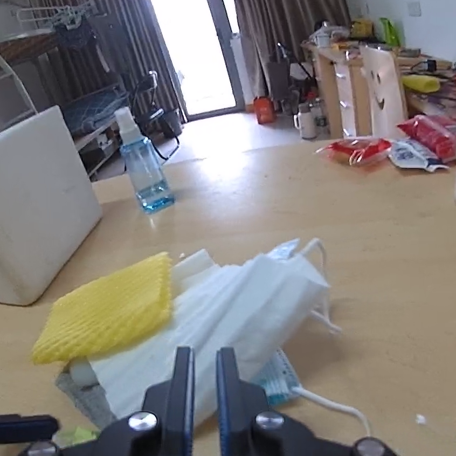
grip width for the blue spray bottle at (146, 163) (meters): 0.038
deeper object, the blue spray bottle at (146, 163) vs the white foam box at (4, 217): blue spray bottle
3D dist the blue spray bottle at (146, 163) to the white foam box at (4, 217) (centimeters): 17.0
